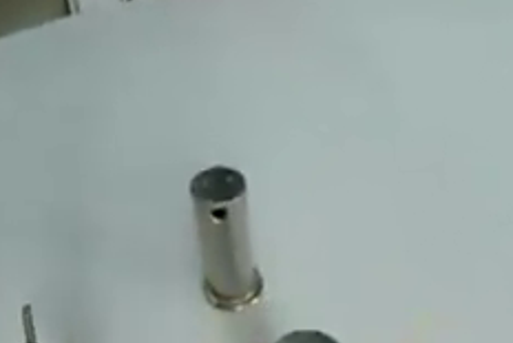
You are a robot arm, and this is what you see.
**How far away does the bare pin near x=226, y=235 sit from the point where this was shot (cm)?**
Approximately 16.3 centimeters.

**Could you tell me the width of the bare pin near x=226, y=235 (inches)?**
It measures about 0.8 inches.

